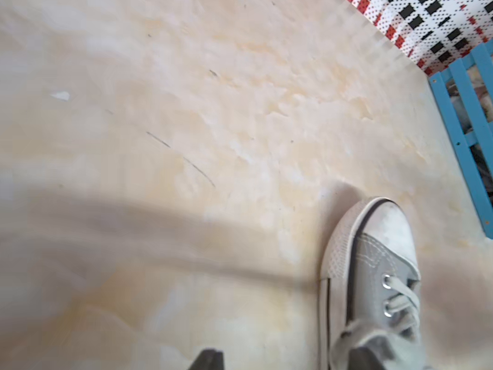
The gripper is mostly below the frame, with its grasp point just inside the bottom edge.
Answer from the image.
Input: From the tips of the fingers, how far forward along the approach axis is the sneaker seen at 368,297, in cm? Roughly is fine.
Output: 9 cm
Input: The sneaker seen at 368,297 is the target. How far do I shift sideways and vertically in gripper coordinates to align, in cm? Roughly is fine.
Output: right 5 cm, then down 6 cm
